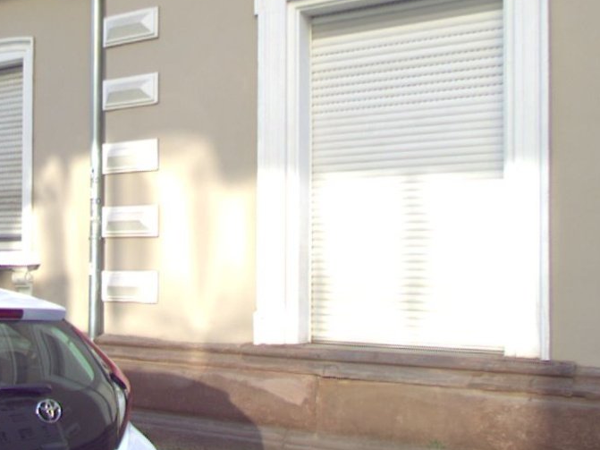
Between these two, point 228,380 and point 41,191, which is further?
point 41,191

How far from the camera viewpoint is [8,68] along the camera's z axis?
27.7 feet

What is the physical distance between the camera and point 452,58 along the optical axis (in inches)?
260

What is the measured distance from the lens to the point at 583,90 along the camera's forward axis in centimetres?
603

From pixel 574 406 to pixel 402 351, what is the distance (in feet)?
3.77

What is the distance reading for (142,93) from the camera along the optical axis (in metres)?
7.25

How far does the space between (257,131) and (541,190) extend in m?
2.00

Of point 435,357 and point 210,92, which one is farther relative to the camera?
point 210,92

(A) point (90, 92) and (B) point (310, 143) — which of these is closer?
(B) point (310, 143)

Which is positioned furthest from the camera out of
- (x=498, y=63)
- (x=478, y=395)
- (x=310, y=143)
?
(x=310, y=143)

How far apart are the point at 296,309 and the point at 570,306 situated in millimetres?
1787

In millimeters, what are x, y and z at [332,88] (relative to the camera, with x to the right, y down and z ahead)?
(209, -992, 6976)

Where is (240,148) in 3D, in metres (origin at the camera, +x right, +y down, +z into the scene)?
(-0.46, -0.57, 6.97)

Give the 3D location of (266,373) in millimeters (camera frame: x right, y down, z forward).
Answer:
(-254, 1060, 6680)

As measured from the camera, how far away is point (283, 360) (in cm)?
667

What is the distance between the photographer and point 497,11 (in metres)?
6.56

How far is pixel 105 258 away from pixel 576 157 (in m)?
3.70

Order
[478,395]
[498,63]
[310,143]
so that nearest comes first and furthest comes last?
[478,395] < [498,63] < [310,143]

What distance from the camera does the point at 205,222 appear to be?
704 centimetres

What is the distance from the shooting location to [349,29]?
22.8 ft

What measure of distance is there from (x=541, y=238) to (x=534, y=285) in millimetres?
291

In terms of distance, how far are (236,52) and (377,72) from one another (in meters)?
1.07

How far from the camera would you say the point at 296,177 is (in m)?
6.79
